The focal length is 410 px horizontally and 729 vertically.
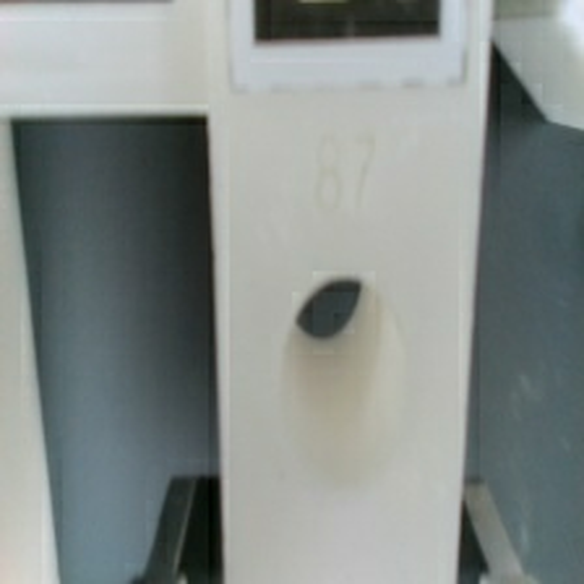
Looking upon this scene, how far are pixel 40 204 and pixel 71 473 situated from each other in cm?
4.9

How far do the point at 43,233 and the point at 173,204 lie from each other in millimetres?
38

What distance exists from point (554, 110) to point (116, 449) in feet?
0.47

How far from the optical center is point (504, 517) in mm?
145

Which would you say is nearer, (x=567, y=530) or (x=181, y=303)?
(x=181, y=303)

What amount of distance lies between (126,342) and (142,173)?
0.100ft

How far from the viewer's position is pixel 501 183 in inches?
4.92

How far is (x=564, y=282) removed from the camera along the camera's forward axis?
132mm

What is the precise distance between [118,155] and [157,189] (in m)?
0.01

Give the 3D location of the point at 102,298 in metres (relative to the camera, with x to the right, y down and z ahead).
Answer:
(-0.058, 0.002, 0.125)

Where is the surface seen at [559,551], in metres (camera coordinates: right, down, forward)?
(0.095, 0.054, 0.149)

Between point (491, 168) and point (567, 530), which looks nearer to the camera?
point (491, 168)

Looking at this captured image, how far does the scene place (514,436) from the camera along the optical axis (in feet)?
0.46

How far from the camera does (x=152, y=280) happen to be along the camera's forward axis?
0.12m

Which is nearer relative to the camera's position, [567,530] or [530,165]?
[530,165]

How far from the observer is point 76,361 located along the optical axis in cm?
12.7

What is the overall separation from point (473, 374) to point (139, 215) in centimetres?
10.8

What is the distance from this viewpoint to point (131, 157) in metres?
0.12

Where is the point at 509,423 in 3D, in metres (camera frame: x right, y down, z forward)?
(0.072, 0.026, 0.139)

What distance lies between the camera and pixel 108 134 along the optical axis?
11.8 centimetres

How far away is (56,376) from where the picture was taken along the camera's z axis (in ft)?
0.41
